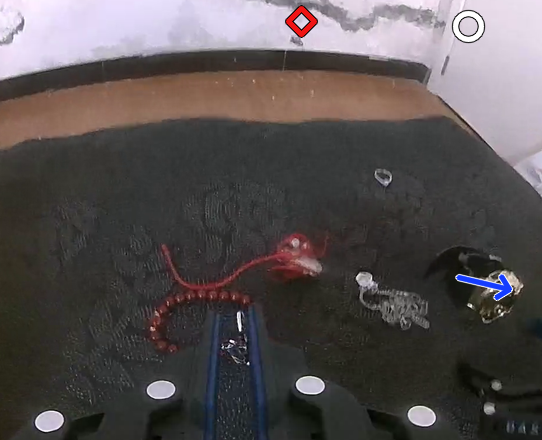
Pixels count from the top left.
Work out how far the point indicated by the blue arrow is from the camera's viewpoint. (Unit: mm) 234 millimetres
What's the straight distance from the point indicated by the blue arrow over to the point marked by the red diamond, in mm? 1497 millimetres
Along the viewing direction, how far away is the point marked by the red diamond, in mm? 1411 millimetres
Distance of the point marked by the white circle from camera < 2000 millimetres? Yes
